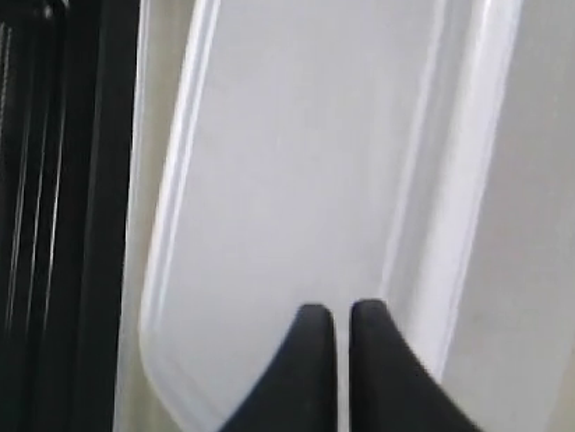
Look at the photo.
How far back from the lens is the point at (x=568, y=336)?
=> The depth of the point at (x=568, y=336) is 18.1 cm.
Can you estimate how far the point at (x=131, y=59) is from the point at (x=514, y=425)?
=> The segment joining the point at (x=514, y=425) and the point at (x=131, y=59) has a length of 29.4 cm.
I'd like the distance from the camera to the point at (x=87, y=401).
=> Relative to the camera, the point at (x=87, y=401) sits at a depth of 37.4 cm.
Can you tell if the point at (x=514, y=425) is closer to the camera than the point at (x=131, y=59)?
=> yep
